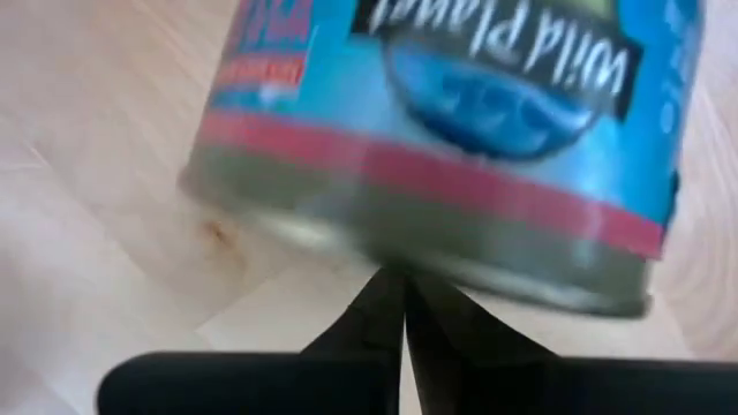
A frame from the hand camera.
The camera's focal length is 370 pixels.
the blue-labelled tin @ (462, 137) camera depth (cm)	6
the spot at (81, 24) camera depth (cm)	10
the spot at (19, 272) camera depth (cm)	11
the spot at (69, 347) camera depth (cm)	12
